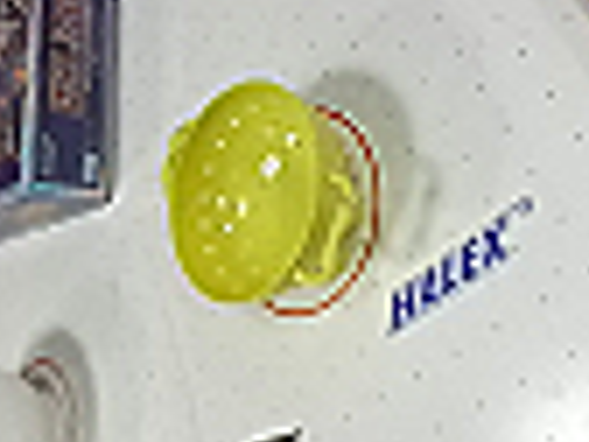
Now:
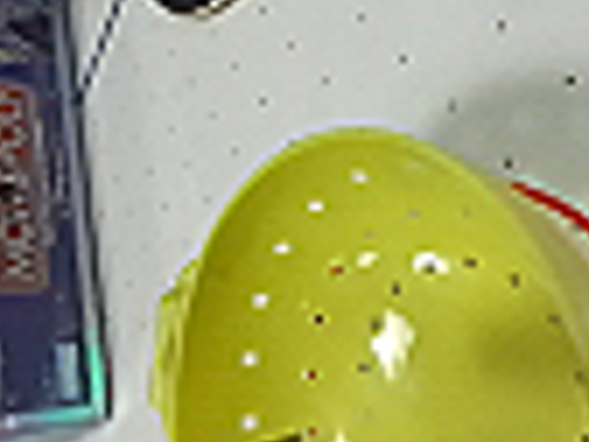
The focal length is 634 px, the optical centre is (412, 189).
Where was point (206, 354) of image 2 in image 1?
[191, 161]
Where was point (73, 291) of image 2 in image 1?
[99, 121]
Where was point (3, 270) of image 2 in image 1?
[58, 99]
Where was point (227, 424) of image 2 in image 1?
[194, 197]
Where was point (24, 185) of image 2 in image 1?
[74, 47]
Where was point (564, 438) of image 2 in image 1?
[331, 220]
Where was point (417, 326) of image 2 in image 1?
[288, 169]
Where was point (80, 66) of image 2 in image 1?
out of view
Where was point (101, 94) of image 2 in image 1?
out of view
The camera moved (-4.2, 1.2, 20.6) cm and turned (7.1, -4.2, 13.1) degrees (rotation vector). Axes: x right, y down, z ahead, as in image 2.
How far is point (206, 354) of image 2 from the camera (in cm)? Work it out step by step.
Match in image 1: (191, 161)
Lens distortion: small
Without the rotation = (191, 161) rotated by (-7.1, 4.2, -13.1) degrees = (249, 284)
Shift in y = 284 − 354 = -70 px
Pixels from centre = 284 − 189 = 95 px
Depth = (focal length × move down − pixels from centre × move ahead) ÷ shift = (634 × 1.2 − 95 × 20.6) ÷ (-70) = (760.8 − 1957) ÷ (-70) = -1196.2 ÷ (-70) = 17.1 cm
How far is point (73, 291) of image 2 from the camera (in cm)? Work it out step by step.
Match in image 1: (99, 121)
Lens distortion: small
Without the rotation = (99, 121) rotated by (-7.1, 4.2, -13.1) degrees = (156, 265)
Shift in x = 156 − 73 = 83 px
Pixels from centre = 156 − 412 = -256 px
Depth = (focal length × move right − pixels from centre × move ahead) ÷ shift = (634 × (-4.2) − (-256) × 20.6) ÷ 83 = (-2662.8 − (-5273.6)) ÷ 83 = 2610.8 ÷ 83 = 31.5 cm
